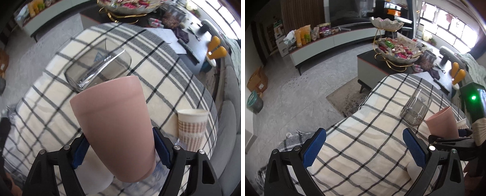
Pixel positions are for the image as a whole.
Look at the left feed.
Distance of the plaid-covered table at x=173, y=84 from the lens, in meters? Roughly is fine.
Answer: Somewhere near 0.19 m.
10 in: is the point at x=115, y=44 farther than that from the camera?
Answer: No
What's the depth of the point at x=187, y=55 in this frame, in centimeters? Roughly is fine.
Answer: That's 33 cm.
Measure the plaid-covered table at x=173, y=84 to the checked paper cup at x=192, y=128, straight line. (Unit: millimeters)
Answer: The distance is about 110 mm.
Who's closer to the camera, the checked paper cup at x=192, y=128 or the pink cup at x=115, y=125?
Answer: The pink cup is closer to the camera.
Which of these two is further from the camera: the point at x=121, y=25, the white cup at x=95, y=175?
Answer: The point at x=121, y=25, it's more distant.
